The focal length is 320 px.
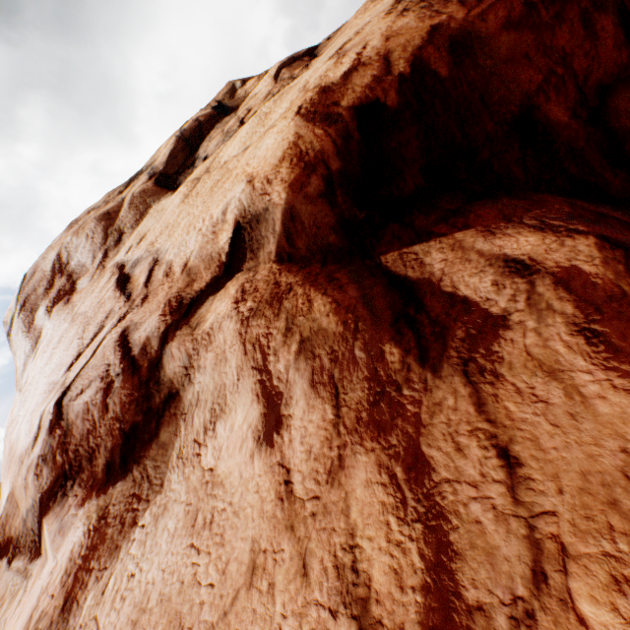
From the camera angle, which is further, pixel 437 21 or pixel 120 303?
pixel 120 303

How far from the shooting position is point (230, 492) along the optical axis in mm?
2482

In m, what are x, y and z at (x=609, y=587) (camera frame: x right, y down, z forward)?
(1.17, 1.08, 1.25)

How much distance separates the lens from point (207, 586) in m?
2.09

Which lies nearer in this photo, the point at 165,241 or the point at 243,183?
the point at 243,183

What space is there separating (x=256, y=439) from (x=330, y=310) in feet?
3.94

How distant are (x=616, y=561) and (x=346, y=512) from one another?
1.22 meters

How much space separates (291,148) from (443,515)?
3.61 metres

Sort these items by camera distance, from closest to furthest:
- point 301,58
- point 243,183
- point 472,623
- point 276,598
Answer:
point 472,623 → point 276,598 → point 243,183 → point 301,58

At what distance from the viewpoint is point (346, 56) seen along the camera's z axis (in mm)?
3953

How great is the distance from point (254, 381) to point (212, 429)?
641mm

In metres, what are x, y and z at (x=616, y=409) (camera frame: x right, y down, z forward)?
(1.57, 0.49, 1.64)

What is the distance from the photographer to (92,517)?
311cm

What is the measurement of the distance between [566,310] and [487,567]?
5.25 feet

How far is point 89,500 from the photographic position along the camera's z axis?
3.27m

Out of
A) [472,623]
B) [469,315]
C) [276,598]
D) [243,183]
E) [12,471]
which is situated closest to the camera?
[472,623]

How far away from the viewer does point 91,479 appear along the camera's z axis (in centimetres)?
342

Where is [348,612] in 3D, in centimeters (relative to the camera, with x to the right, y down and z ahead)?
(17, 147, 155)

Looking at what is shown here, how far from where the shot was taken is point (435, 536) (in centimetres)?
161

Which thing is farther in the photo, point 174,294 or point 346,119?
point 174,294

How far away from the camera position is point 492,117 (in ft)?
11.5

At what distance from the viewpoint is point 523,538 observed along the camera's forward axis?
1459 mm

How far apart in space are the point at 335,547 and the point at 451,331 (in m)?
1.61
